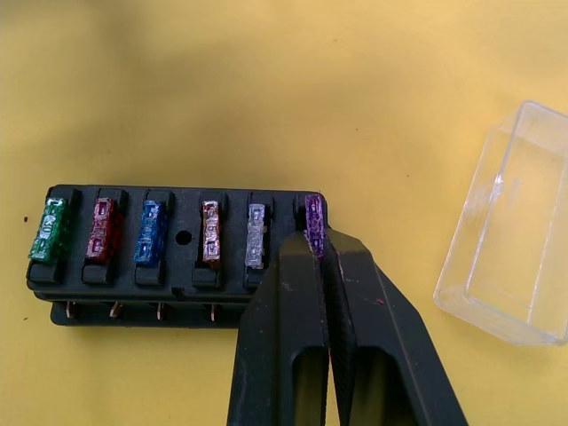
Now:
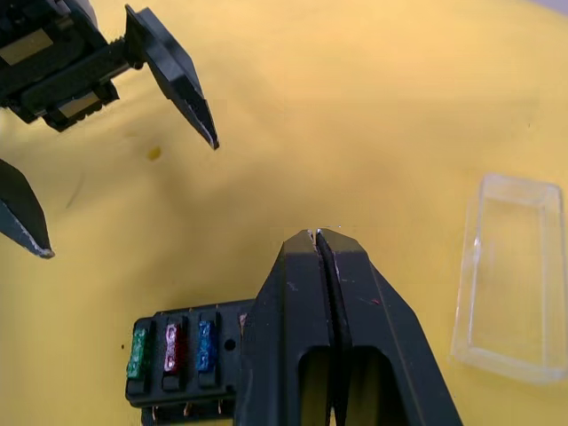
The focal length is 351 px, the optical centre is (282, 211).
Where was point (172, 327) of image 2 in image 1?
[105, 202]
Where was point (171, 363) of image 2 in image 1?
[98, 248]
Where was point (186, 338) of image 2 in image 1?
[124, 219]
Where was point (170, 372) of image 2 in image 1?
[96, 260]
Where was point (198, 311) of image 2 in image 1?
[144, 188]
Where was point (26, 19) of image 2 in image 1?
out of view
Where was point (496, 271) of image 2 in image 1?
[508, 215]
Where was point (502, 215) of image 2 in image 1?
[529, 155]
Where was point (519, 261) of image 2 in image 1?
[536, 209]
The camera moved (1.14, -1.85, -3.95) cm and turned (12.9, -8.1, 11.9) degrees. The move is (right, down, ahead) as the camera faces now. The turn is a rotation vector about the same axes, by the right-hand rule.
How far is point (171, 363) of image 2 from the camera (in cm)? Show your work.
In image 1: (98, 248)
Lens distortion: small
Corrected for the turn = (98, 248) rotated by (-12.9, 8.1, -11.9) degrees = (168, 359)
Shift in y = 359 − 363 = -4 px, too small to triangulate
Depth by eye ≈ 14.1 cm
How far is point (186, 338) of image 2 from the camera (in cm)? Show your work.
In image 1: (124, 219)
Lens distortion: small
Corrected for the turn = (124, 219) rotated by (-12.9, 8.1, -11.9) degrees = (188, 324)
Shift in y = 324 − 338 = -14 px
Pixels from centre = 324 − 211 = 113 px
Depth = (focal length × move down − pixels from centre × move ahead) / shift = (351 × (-1.85) − 113 × (-3.95)) / (-14) = (-649.35 − (-446.35)) / (-14) = -203 / (-14) = 14.5 cm
